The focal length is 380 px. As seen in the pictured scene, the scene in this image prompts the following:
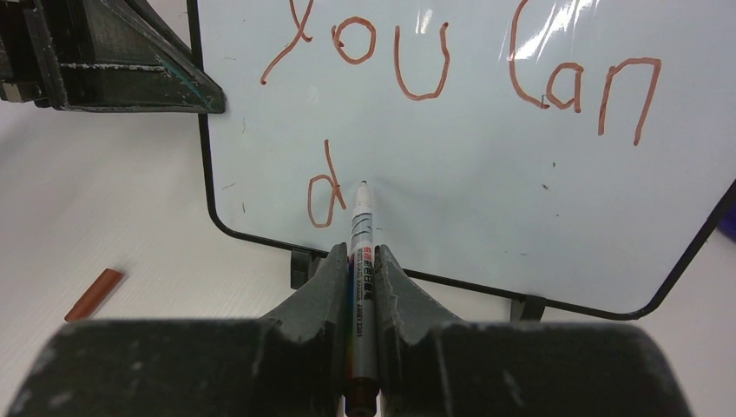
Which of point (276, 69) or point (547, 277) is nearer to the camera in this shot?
point (276, 69)

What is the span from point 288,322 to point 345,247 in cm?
6.8

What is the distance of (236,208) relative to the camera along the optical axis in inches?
9.73

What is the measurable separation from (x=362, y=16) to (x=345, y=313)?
0.464ft

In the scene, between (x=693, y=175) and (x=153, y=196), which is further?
(x=153, y=196)

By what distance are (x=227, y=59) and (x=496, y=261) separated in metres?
0.194

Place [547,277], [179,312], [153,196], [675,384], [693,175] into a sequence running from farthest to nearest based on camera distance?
[153,196]
[179,312]
[547,277]
[693,175]
[675,384]

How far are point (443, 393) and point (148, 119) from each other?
1.186 feet

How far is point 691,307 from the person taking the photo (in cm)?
27.5

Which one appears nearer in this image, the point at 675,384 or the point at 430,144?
the point at 675,384

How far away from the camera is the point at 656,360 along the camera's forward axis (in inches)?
1.25

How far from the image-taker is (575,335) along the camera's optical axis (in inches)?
1.30

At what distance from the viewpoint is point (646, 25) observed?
162mm

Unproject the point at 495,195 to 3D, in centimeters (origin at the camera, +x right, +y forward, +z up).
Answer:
(7.3, 21.2, 0.8)

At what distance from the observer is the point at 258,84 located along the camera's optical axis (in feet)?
0.669

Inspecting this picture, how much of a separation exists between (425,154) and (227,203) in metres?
0.133

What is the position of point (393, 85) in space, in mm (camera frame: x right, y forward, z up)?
(14, 192, 64)

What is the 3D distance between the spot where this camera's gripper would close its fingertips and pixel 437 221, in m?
0.089

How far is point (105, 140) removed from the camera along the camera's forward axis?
313 mm

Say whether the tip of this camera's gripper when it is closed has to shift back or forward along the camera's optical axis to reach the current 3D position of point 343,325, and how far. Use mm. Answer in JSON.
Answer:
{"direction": "back", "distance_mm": 50}

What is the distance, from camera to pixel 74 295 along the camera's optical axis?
26.2 cm

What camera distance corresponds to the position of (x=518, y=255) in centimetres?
22.7

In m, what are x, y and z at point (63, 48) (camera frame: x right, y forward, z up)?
(-0.153, 0.188, 0.082)

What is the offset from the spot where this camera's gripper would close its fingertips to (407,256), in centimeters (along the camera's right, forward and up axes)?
(2.8, 9.2, -1.3)

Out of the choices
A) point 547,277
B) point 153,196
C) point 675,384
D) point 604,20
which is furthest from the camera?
point 153,196

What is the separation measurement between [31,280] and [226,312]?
0.468 feet

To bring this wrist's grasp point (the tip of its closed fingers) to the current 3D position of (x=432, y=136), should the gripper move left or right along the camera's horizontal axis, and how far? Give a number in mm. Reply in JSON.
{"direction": "right", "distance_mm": 37}
